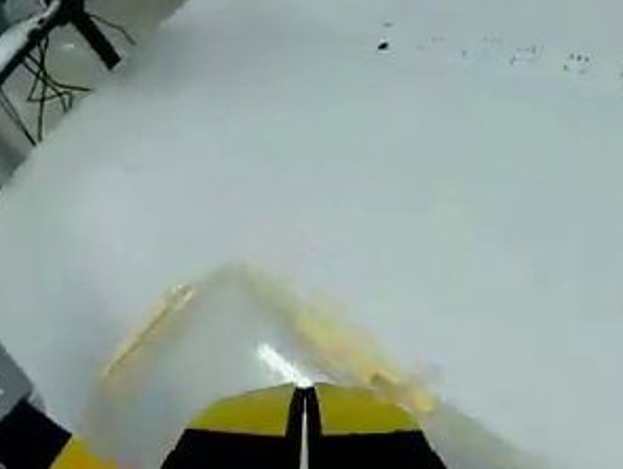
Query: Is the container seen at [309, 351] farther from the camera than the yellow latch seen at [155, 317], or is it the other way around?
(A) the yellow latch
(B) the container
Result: A
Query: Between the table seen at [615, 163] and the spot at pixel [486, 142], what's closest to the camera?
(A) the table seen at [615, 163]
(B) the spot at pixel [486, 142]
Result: A
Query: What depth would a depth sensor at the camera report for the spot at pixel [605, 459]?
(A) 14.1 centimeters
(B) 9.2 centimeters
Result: A
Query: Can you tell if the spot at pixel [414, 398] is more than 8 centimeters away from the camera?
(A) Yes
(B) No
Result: A
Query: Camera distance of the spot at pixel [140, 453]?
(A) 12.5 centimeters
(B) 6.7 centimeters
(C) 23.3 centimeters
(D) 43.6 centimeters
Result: C
